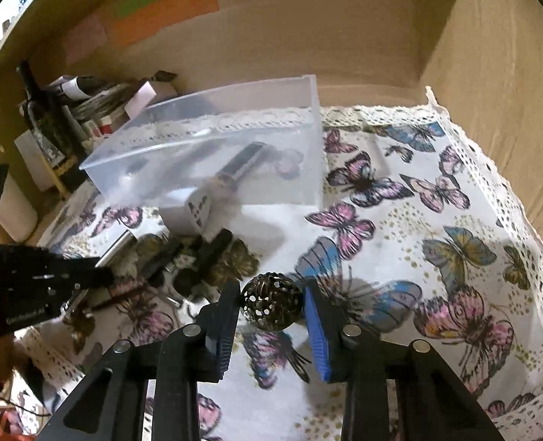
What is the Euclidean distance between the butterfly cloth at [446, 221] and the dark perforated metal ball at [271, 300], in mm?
around 166 mm
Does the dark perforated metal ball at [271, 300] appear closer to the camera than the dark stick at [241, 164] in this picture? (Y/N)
Y
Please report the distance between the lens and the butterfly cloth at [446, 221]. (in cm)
around 16.1 cm
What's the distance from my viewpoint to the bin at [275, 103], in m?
around 0.295 m
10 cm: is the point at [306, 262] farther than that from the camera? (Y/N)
Y
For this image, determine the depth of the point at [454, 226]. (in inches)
around 6.1 in
